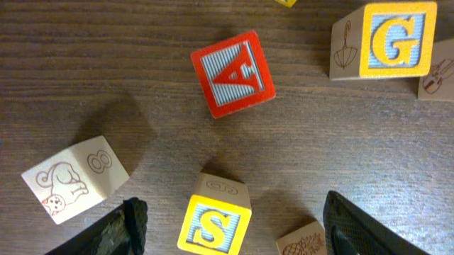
- the wooden block seen at (74, 179) forward separation from the fingertips along the approach axis: 2 cm
- range to the red block seen at (230, 66): 10 cm
- wrist cam up-down from the gripper axis to the red block seen at (230, 66): up by 5 cm
- alignment offset from the gripper axis to the wooden block seen at (74, 179): left by 7 cm; up by 0 cm
